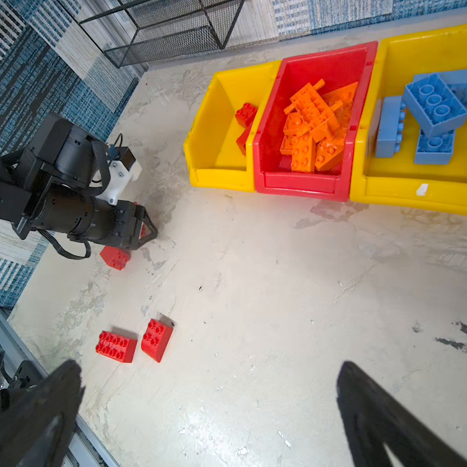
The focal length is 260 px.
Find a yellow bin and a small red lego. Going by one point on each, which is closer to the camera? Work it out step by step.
Yellow bin: pixel (460, 187), depth ≈ 24.8 cm
Small red lego: pixel (157, 334), depth ≈ 37.6 cm
Comparison: 24.8 < 37.6
Closer: yellow bin
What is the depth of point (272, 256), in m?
0.359
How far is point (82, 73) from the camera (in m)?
0.691
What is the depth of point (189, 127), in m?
0.555
